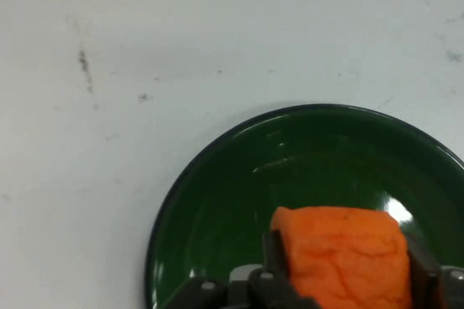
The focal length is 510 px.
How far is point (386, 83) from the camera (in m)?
0.374
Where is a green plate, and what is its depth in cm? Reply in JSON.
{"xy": [324, 153], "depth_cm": 35.0}
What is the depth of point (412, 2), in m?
0.395
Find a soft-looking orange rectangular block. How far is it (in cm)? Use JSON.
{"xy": [347, 253], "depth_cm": 15.3}
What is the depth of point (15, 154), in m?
0.372
